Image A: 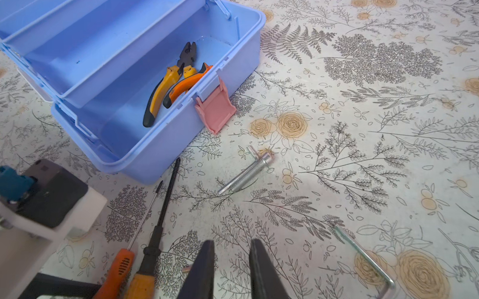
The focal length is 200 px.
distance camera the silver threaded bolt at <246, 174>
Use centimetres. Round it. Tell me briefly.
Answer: The silver threaded bolt at <246, 174> sits about 24 cm away.
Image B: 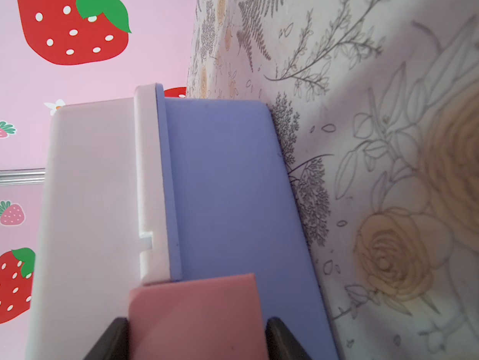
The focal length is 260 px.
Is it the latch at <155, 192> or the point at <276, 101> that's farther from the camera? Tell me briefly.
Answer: The point at <276, 101> is further.
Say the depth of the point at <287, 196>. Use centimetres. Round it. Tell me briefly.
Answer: Around 14 cm.
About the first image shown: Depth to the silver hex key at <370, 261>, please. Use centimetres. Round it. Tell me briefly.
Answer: It's 20 cm away.
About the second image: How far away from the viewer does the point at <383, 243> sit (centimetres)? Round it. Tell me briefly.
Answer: Close to 10 cm.
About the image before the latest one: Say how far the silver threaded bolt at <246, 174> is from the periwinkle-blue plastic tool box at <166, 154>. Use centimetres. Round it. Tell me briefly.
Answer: Straight line: 10 cm.
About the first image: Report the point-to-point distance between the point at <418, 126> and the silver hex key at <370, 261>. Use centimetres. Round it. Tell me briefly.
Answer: Close to 17 cm.
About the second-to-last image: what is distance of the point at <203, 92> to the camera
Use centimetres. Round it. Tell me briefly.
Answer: The depth is 22 cm.
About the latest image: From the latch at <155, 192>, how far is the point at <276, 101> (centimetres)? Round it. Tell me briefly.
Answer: approx 9 cm
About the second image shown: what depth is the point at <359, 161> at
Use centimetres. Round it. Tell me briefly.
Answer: I'd say 10 cm.
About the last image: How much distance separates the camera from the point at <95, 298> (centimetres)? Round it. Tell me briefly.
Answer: Depth: 9 cm.
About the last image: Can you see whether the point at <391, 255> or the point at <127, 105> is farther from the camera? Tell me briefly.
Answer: Farther: the point at <127, 105>
